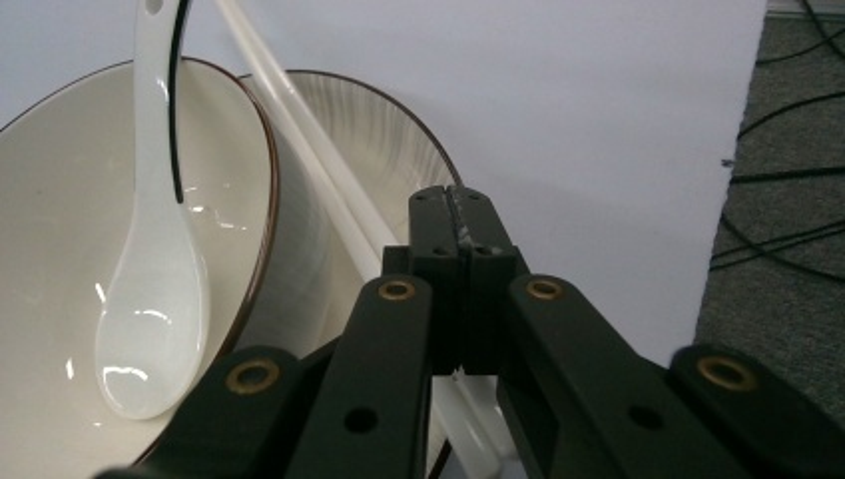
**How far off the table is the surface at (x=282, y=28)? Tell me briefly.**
It's 0 millimetres up.

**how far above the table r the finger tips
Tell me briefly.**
The tips are 33 millimetres up.

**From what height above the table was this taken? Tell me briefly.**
The camera is at 137 millimetres.

